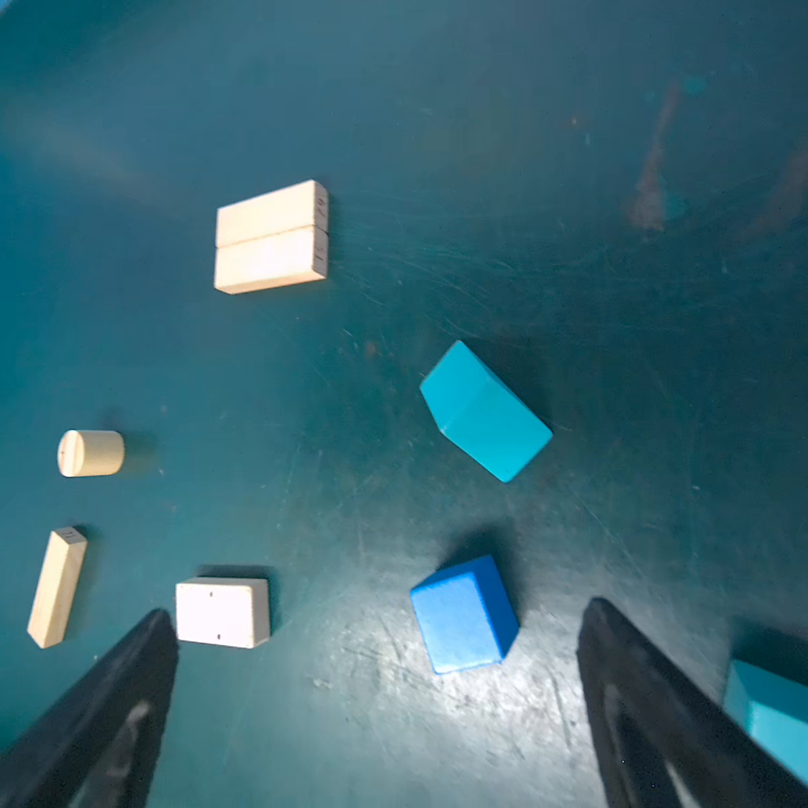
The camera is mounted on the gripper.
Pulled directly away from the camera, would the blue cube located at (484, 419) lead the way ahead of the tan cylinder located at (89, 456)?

no

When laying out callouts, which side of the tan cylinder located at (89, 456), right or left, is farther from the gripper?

left

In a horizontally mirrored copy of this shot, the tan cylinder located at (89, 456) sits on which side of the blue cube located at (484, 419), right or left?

right

